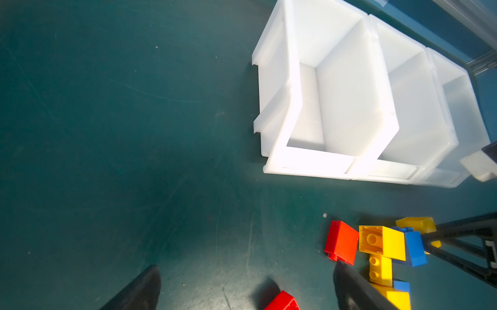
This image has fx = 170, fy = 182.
Prompt: Which way should the gripper drift, left or right, to bump into the red lego seen at (340,248)?
Response: right

Prompt: Which side of the red lego seen at (340,248) is its near side to the gripper, left or right, as the camera sees it?
Response: left

